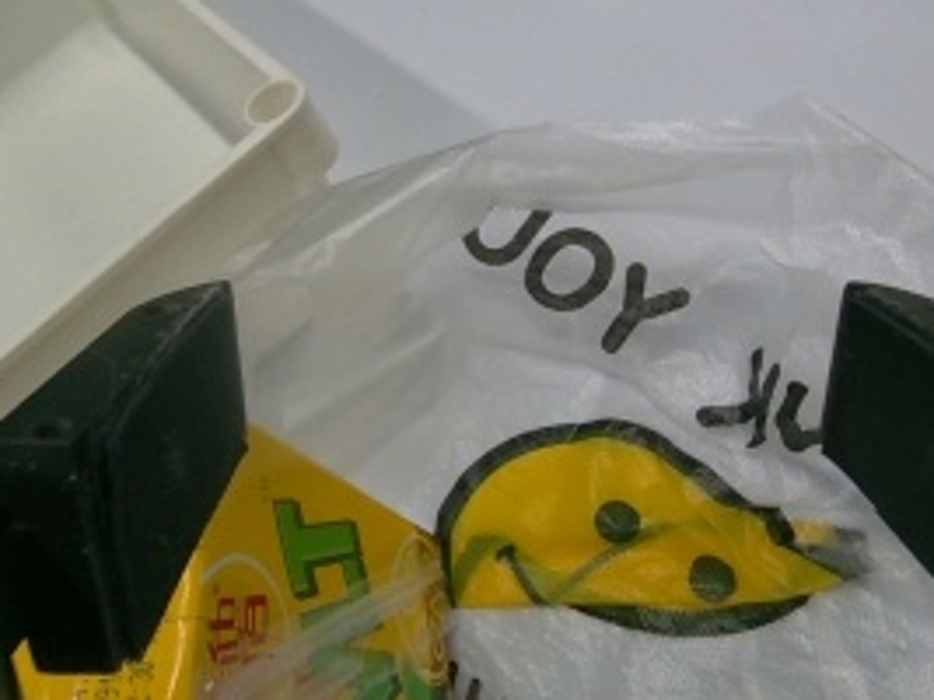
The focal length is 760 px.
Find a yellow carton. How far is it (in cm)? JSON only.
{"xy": [299, 635], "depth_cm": 13.6}
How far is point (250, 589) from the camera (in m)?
0.126
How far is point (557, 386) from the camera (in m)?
0.228
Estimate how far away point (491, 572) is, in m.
0.206
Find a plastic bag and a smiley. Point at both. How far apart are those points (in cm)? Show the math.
Plastic bag: at (568, 281), depth ≈ 23.0 cm
Smiley: at (592, 523), depth ≈ 20.4 cm
Offset across the image ≈ 6.6 cm
Depth offset = 23.0 − 20.4 = 2.6 cm
Straight-line distance = √(offset across the image² + depth offset²) = √(6.6² + 2.6²) = 7.1 cm
